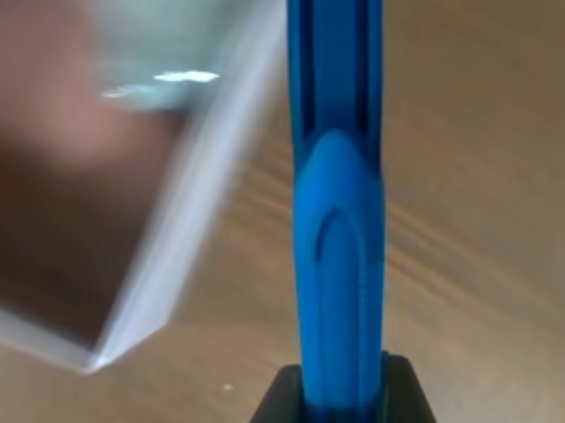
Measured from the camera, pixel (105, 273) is 31.4 cm away.
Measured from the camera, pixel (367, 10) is 6.8 cm away.
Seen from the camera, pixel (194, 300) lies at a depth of 31.4 cm.
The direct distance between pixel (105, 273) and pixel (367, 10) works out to 27.2 cm.
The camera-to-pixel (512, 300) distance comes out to 30.1 cm.
